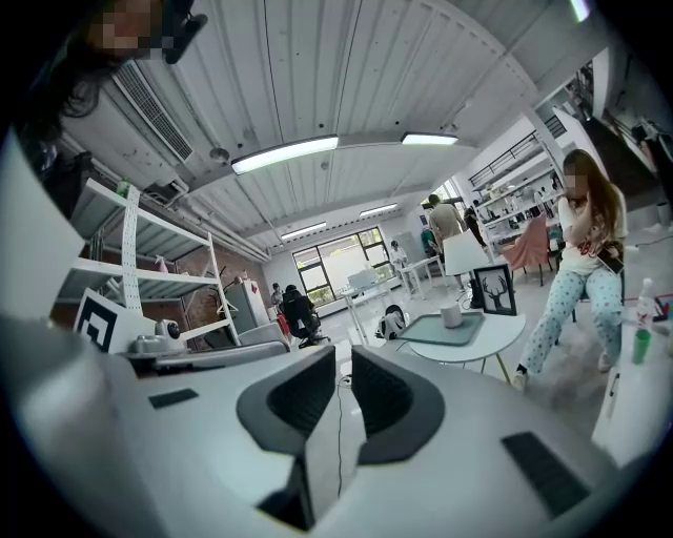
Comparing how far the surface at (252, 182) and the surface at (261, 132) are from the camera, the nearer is the surface at (261, 132).
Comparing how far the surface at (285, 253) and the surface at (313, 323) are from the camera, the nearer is the surface at (313, 323).
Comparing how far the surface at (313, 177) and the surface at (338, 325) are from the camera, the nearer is the surface at (313, 177).
